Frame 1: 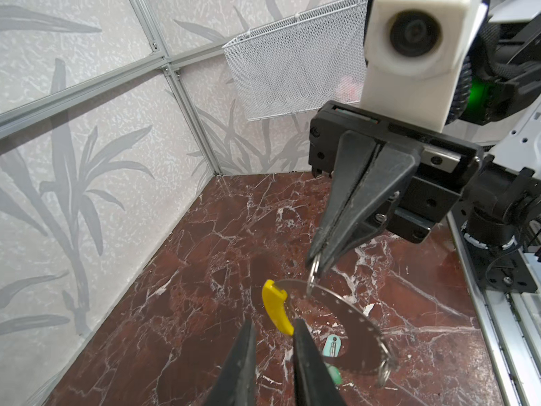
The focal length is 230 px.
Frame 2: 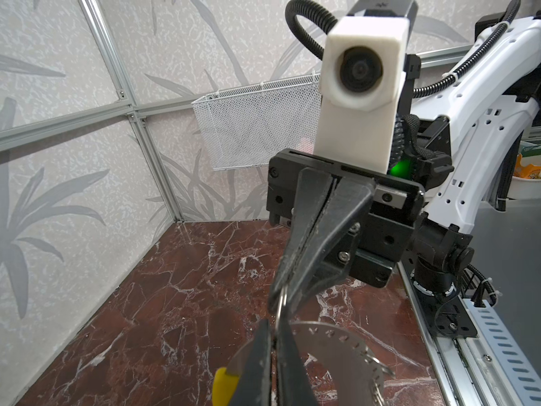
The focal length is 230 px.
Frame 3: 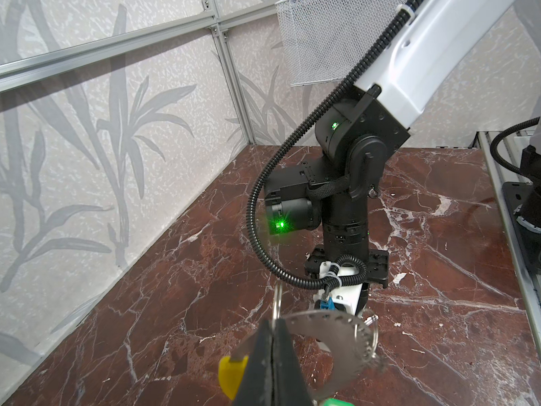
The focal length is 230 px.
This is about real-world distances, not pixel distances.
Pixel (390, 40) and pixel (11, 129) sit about 58 cm from each other.
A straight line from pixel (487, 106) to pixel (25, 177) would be 101 cm long.
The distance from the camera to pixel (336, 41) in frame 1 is 52 cm.
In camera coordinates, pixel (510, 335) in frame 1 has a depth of 31 cm.
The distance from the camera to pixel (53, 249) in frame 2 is 52 cm.
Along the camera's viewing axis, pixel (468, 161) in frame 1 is 13 cm out.
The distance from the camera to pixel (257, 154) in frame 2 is 67 cm.
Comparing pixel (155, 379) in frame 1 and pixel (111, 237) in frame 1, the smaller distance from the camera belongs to pixel (155, 379) in frame 1.
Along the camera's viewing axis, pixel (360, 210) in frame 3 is 26 cm out.
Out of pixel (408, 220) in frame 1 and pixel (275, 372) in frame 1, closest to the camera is pixel (408, 220) in frame 1.
